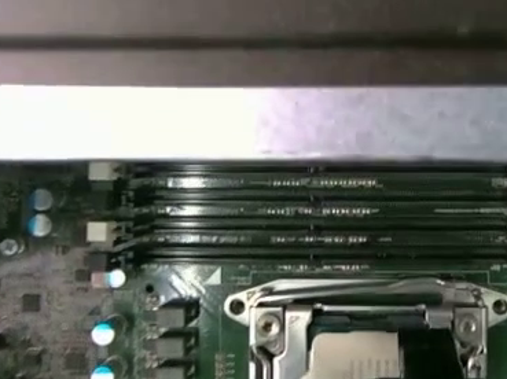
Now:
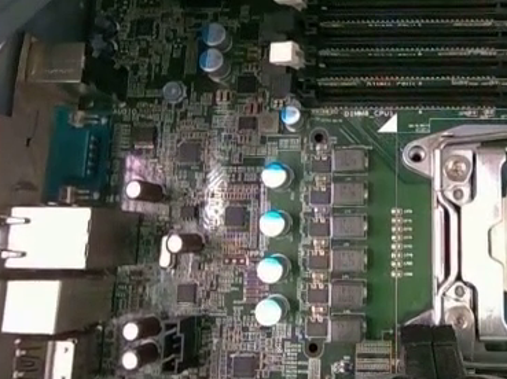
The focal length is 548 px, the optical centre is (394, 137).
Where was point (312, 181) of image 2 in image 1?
[144, 330]
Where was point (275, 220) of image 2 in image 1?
[105, 374]
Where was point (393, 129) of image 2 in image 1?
[217, 282]
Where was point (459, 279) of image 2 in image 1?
out of view
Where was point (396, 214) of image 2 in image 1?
[219, 360]
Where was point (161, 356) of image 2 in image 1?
out of view
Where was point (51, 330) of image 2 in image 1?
out of view
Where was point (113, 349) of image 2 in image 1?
out of view
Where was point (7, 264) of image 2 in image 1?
out of view
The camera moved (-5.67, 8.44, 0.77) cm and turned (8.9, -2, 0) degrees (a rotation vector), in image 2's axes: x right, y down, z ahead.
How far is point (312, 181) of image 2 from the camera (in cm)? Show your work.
Same point in image 1: (144, 330)
Lens distortion: small
Without the rotation = (144, 330) rotated by (-8.9, 2, 0) degrees = (150, 428)
Parallax in y = 428 - 181 = 247 px
Pixels from centre = 428 - 137 = 291 px
Depth = (focal length * move down - pixels from centre * move ahead) / parallax = (548 * 8.44 - 291 * 0.77) / 247 = (4625.12 - 224.07) / 247 = 4401.05 / 247 = 17.8 cm
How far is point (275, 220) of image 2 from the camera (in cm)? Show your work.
Same point in image 1: (105, 374)
Lens distortion: small
Without the rotation = (105, 374) rotated by (-8.9, 2, 0) degrees = (106, 478)
Parallax in y = 478 - 220 = 258 px
Pixels from centre = 478 - 137 = 341 px
Depth = (focal length * move down - pixels from centre * move ahead) / parallax = (548 * 8.44 - 341 * 0.77) / 258 = (4625.12 - 262.57) / 258 = 4362.55 / 258 = 16.9 cm
